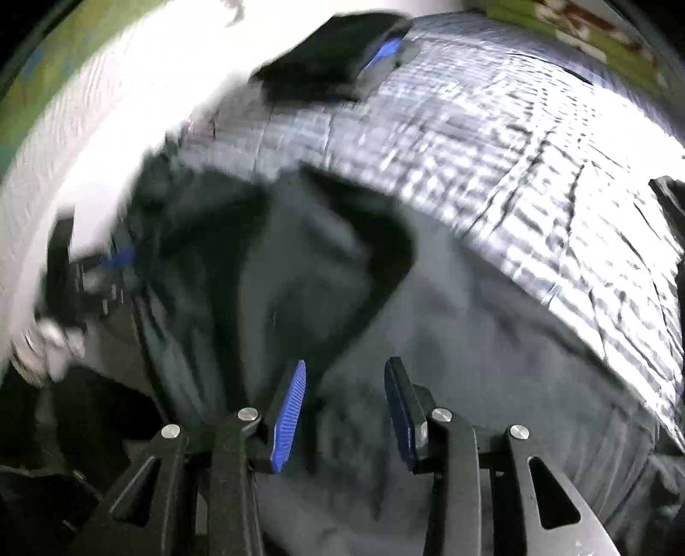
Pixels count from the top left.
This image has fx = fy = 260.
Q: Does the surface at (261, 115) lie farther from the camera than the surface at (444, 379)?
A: Yes
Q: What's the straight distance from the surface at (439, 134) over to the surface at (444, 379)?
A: About 23.3 cm
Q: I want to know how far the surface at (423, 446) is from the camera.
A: About 6.4 cm
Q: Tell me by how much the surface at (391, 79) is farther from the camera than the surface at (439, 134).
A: About 7.8 cm
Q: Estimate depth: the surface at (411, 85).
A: About 27.9 cm
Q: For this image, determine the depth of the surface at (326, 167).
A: About 24.7 cm
